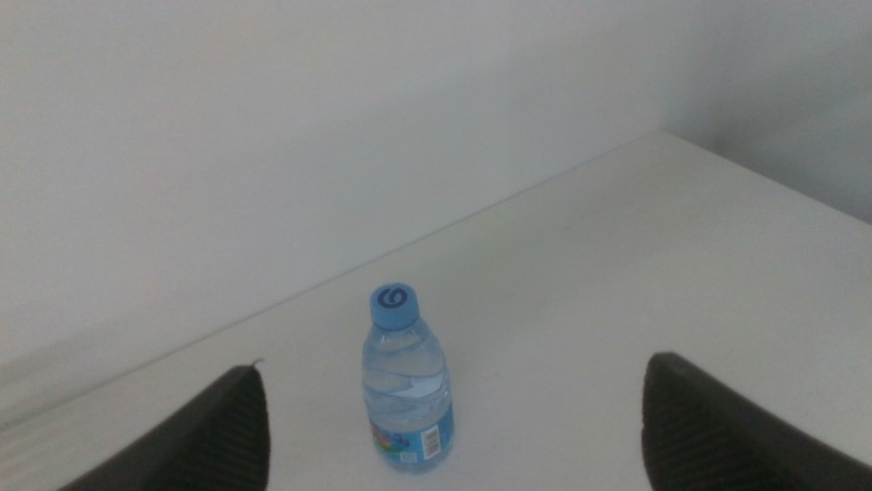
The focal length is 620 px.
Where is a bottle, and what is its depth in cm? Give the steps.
Pixel: (406, 388)
Edge pixels: (362, 383), (447, 373)
Apparent size = sqrt((447 - 362)**2 + (383 - 373)**2) = 86 px
Actual size ~ 6.1 cm
Distance = focal length * actual size / apparent size = 620 * 6.1 / 86 = 44.0 cm
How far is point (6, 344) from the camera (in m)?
0.516
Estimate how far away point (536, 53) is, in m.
0.672
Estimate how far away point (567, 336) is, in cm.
59.9
